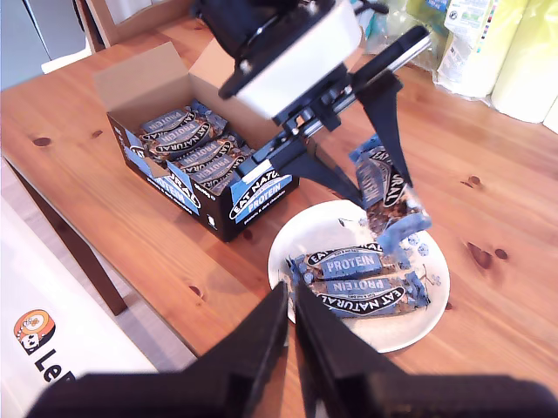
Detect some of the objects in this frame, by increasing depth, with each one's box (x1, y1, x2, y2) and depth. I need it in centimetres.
- white plate: [268, 200, 450, 353]; 49.7 cm
- cardboard box: [95, 40, 298, 241]; 56.7 cm
- white paper roll: [438, 0, 527, 98]; 61.1 cm
- white paper roll: [492, 0, 558, 123]; 63.0 cm

